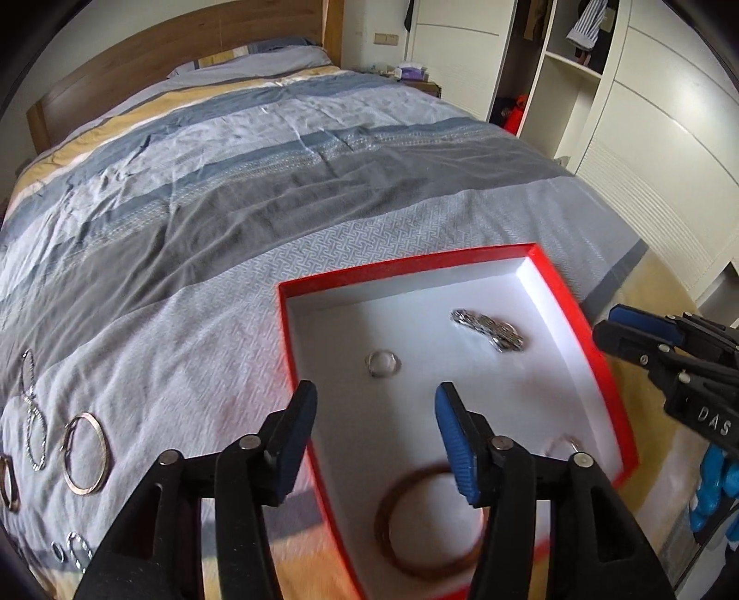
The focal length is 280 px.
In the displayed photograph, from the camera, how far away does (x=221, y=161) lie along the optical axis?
13.54 inches

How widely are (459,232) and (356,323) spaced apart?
142mm

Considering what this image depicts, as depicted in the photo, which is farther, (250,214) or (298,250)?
(250,214)

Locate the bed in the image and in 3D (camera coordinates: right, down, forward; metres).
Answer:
(276, 184), at (-0.117, -0.154, 0.298)

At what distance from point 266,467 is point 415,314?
0.155 metres

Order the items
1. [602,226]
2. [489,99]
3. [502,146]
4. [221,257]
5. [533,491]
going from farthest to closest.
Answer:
[489,99] → [502,146] → [602,226] → [221,257] → [533,491]

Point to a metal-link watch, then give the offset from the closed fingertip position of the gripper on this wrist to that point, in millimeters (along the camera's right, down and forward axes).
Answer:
(489, 329), offset (85, -24, 71)

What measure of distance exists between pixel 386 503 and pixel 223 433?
0.108m

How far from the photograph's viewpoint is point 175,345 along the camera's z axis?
177 mm

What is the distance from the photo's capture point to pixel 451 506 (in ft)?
0.458

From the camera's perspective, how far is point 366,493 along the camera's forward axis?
139mm

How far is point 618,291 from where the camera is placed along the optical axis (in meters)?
0.240

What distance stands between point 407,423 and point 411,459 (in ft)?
0.076

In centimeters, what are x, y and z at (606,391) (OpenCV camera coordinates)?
(17.3, 5.8, 15.6)

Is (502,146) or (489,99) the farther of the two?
(489,99)

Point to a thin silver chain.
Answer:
(33,415)

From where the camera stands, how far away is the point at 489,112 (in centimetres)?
110.2

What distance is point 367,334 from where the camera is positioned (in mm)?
194

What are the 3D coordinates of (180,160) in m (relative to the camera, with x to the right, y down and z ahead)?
(-0.343, -0.270, 0.357)

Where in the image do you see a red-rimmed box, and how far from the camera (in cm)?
(577, 318), 18.0 cm

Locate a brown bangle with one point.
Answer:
(427, 521)

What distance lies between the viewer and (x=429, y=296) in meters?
0.215

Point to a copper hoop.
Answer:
(85, 454)
